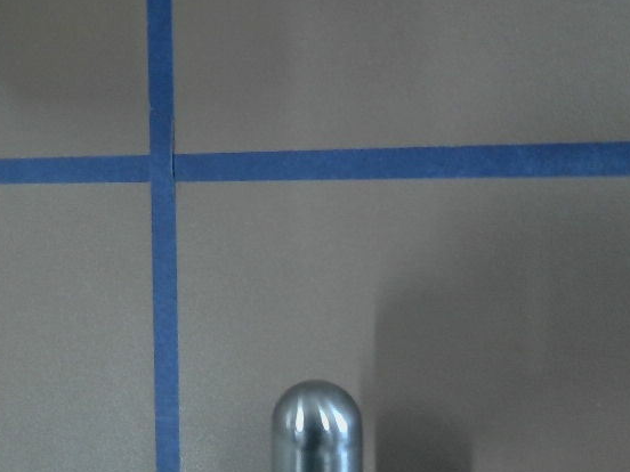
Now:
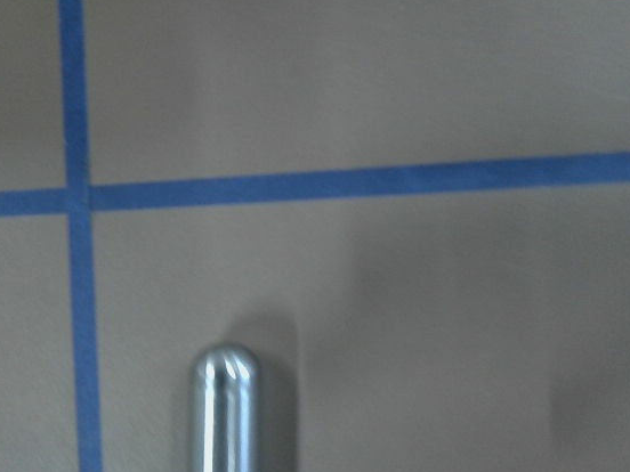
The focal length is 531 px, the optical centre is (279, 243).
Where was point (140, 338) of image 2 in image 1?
[221, 313]
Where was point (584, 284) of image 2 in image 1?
out of view
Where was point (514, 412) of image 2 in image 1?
[621, 416]
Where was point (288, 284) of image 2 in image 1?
[380, 267]
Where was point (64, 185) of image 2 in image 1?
[148, 152]
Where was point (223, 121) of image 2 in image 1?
[318, 90]
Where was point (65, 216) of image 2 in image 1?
[148, 184]
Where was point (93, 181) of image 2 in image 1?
[178, 149]
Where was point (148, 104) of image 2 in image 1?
[239, 69]
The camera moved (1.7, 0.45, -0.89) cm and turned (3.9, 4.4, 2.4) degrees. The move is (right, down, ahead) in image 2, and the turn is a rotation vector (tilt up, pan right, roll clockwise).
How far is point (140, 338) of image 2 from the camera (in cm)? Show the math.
In image 1: (221, 313)
Lens distortion: small
With the camera's turn undone = (221, 313) rotated by (-3.9, -4.4, -2.4) degrees = (182, 354)
Disparity in x = 182 - 140 = 42 px
Pixels from centre = 182 - 279 = -97 px
Depth = (focal length * move right - pixels from centre * move ahead) / disparity = (531 * 1.7 - (-97) * (-0.89)) / 42 = (902.7 - 86.33) / 42 = 816.37 / 42 = 19.4 cm
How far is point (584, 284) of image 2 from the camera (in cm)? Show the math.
In image 1: out of view, so can't triangulate
Depth ~ 16.5 cm
